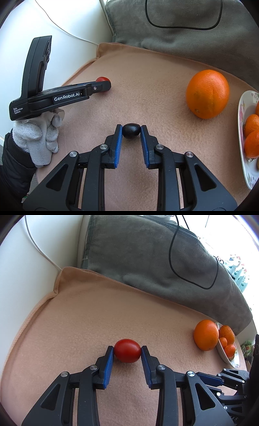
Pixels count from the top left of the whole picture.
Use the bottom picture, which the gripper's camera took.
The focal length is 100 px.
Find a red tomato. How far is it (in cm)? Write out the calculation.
Position in the image: (127, 350)
Edge pixels: (113, 350), (141, 350)
Apparent size = 141 - 113 = 28 px
Physical size ~ 3.2 cm
Distance from the camera = focal length * physical size / apparent size = 100 * 3.2 / 28 = 11.4 cm
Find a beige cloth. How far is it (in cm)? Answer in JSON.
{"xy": [73, 315], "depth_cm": 14.8}
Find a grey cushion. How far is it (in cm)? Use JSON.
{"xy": [145, 256], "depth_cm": 18.2}
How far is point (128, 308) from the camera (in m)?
0.197
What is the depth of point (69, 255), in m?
0.160
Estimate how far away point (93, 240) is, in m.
0.161
